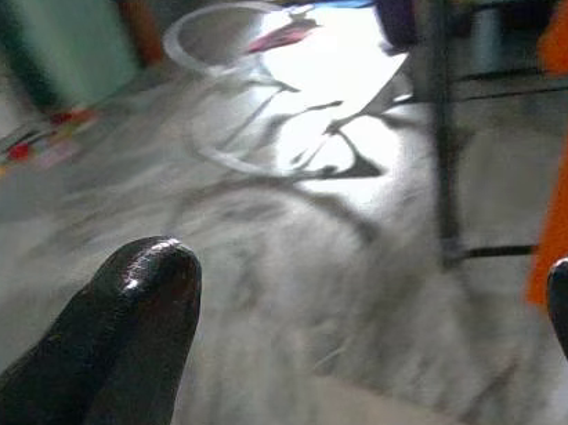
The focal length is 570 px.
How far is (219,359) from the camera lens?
3.644 ft

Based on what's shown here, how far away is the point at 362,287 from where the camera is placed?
117.0 centimetres

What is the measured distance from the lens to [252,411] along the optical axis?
3.270 ft

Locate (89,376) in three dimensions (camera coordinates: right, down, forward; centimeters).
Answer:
(-2.2, 1.9, 6.5)

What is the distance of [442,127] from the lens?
3.447 feet

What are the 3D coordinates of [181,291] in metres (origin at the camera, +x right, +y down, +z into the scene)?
(-0.017, 0.013, 0.096)

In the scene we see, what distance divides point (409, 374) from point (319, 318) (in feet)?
0.760

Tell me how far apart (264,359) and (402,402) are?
0.936 feet

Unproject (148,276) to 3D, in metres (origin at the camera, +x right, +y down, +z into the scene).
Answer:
(-0.020, 0.010, 0.087)

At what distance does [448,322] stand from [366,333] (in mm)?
158

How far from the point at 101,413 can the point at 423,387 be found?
0.963m

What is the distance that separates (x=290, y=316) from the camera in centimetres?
115.5

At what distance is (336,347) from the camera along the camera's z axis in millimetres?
1065

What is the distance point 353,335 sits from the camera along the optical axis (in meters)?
1.076

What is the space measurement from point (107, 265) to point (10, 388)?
0.097 ft

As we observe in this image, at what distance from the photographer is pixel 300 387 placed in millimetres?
1013

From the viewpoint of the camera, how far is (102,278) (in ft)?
0.285

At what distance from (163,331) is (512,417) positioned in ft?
3.039
